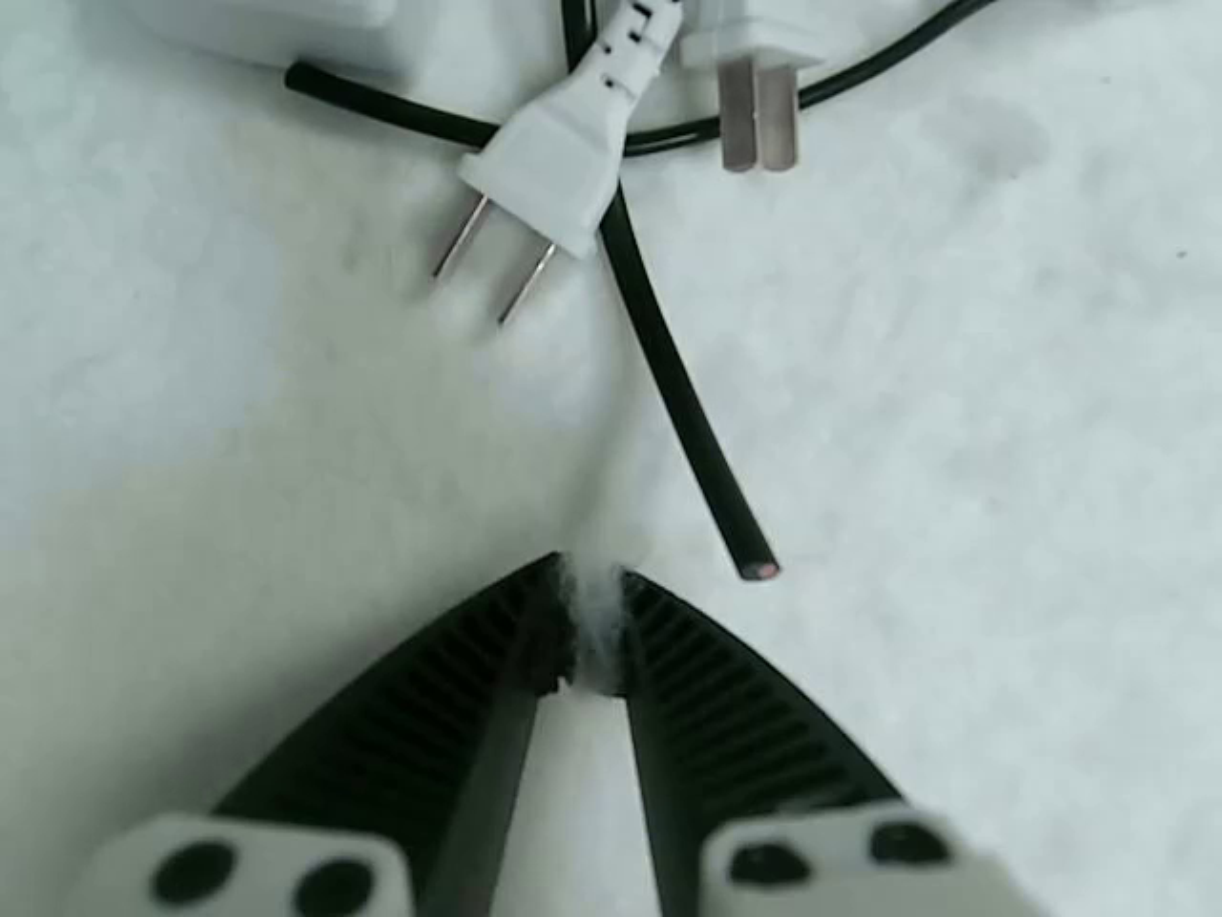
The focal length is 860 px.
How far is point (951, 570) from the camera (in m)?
0.134
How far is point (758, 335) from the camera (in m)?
0.137
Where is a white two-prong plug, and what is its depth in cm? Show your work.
Location: (548, 167)
Edge pixels: (504, 127), (618, 172)
Apparent size = sqrt((618 - 504)**2 + (172 - 127)**2) = 123 px
True size ~ 1.8 cm
Distance = focal length * true size / apparent size = 860 * 1.8 / 123 = 12.6 cm
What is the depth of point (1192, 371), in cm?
13.7
